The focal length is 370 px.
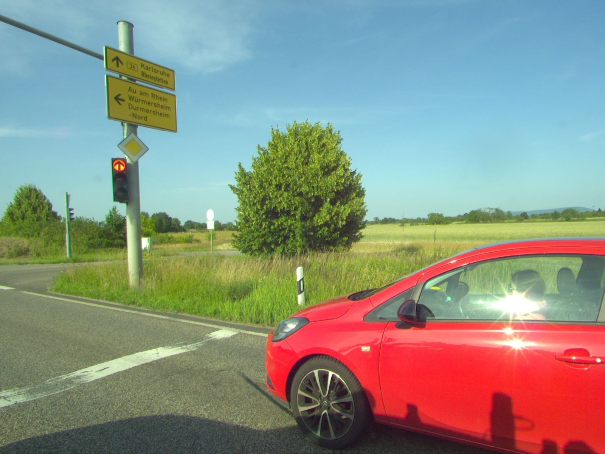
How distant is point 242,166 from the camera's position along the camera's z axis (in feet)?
62.2

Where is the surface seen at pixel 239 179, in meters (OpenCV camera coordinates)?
(-3.07, -2.25, 18.56)

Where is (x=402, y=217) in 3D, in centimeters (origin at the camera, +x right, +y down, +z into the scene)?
(871, -77, 3181)

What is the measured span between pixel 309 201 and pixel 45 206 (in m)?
35.7

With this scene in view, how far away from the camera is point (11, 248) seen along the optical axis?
26779mm

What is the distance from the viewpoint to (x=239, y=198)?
59.4ft

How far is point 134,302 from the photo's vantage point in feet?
28.5

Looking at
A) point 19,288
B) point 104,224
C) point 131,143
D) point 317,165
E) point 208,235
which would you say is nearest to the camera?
point 131,143

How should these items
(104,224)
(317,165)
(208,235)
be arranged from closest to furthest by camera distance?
(317,165) → (104,224) → (208,235)

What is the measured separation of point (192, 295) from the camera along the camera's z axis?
8.79m

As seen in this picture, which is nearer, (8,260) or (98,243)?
(8,260)

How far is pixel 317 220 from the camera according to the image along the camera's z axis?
17091mm

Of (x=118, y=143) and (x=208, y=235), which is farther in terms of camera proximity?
(x=208, y=235)

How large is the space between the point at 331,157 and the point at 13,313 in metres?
13.4

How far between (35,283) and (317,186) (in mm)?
11150

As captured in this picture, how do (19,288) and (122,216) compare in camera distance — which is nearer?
(19,288)

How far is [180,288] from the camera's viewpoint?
911 centimetres

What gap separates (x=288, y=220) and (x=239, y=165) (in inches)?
146

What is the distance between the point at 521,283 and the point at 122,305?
8.34 m

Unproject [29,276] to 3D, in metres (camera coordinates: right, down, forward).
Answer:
(-10.33, 1.82, 14.80)

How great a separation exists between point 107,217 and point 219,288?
26.4 metres

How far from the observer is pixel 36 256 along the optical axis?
2556 centimetres

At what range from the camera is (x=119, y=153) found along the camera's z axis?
34.4 ft
